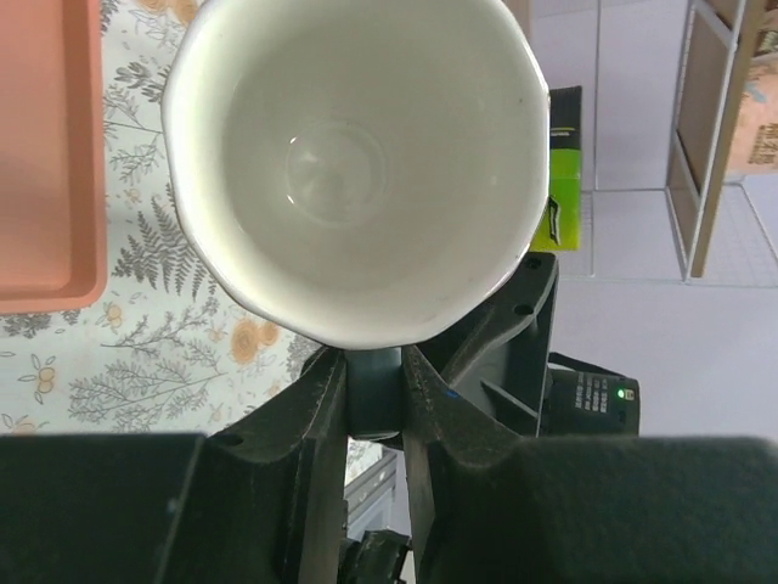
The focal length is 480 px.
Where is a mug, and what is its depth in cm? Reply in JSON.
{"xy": [354, 159], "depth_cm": 13.8}
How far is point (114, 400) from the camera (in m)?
0.350
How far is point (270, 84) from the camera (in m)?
0.119
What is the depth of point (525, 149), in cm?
11.4
